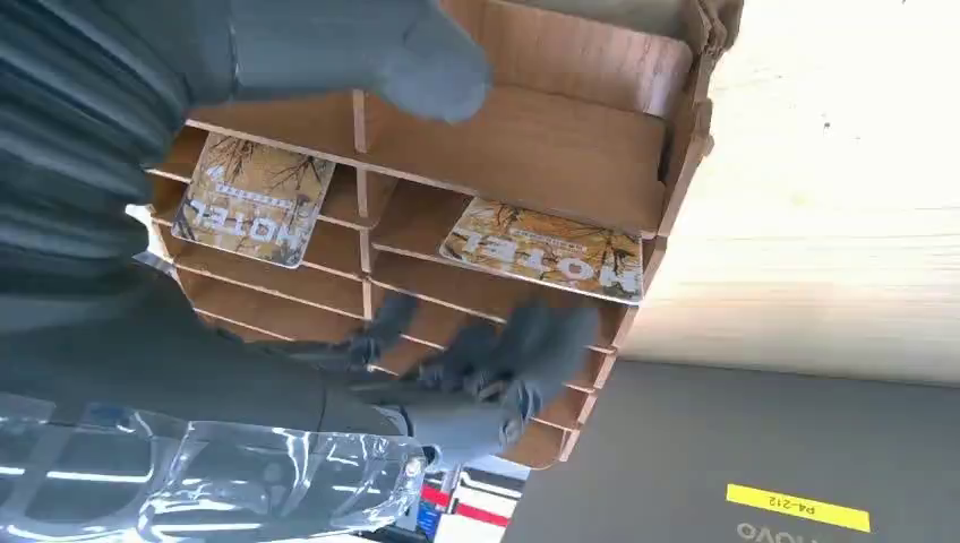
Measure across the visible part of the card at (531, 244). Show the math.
Physical size ≈ 5.5 cm
Endpoints: (453, 226), (642, 271)
Size in pixels = √((642 − 453)² + (271 − 226)²) = 194 px
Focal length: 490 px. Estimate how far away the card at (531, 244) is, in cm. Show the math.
Distance = focal length × physical size ÷ size in pixels = 490 × 5.5 ÷ 194 = 13.9 cm
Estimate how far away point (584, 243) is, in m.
0.15
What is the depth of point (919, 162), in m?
0.20
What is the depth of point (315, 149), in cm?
16.6
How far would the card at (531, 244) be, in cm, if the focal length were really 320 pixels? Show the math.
Distance = focal length × physical size ÷ size in pixels = 320 × 5.5 ÷ 194 = 9.1 cm
